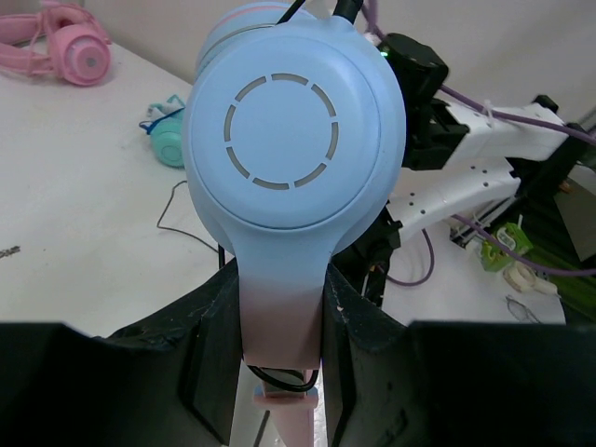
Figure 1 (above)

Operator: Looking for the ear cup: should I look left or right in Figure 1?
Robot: Left
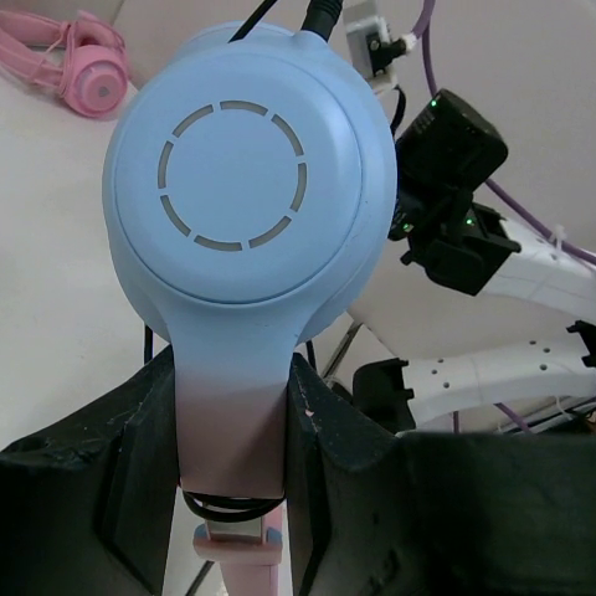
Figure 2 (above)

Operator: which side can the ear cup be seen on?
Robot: Left
